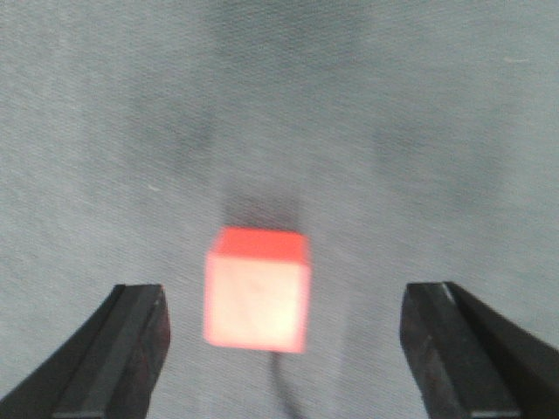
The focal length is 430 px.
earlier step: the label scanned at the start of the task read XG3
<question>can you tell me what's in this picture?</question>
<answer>a blurry close-up of a red block on dark grey fabric, with two dark gripper fingers at the bottom edge.</answer>
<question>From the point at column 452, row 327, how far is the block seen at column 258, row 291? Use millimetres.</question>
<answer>69 millimetres</answer>
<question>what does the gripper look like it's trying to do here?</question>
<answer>probably picking up a block</answer>
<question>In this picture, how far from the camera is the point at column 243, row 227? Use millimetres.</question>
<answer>180 millimetres</answer>
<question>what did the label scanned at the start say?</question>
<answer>it said XG3.</answer>
